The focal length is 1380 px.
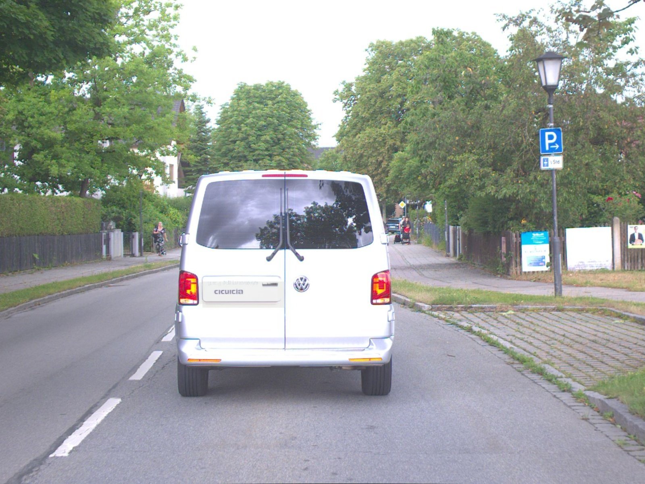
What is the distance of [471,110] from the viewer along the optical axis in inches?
1238

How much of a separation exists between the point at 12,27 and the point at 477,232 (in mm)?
24230

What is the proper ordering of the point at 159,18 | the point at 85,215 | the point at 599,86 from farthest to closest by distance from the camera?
the point at 159,18 → the point at 85,215 → the point at 599,86

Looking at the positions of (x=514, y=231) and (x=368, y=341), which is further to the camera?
(x=514, y=231)

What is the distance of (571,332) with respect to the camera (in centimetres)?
1834

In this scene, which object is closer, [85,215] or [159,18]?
[85,215]

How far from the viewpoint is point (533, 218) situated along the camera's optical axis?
106ft

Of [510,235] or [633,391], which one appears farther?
[510,235]

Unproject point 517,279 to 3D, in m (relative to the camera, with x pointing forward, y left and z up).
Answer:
(30.14, -4.25, -0.82)

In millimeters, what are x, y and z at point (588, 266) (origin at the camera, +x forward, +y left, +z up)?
(30521, -5888, -540)

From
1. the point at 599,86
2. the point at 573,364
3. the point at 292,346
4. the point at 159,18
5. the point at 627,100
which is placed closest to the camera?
the point at 292,346

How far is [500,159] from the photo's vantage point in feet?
103

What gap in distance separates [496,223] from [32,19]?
1850 cm

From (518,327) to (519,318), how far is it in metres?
1.37

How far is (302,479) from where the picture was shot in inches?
323

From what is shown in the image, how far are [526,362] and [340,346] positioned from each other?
4.52 m

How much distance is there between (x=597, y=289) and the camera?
2674 centimetres

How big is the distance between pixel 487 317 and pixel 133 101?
29.4 meters

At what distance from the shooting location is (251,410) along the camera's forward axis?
11.3 meters

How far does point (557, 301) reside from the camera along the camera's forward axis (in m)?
22.8

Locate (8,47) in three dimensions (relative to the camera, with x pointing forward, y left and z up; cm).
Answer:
(2051, 465, 286)

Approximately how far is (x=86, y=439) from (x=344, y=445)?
1884 mm

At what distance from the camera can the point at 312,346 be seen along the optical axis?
10967 millimetres
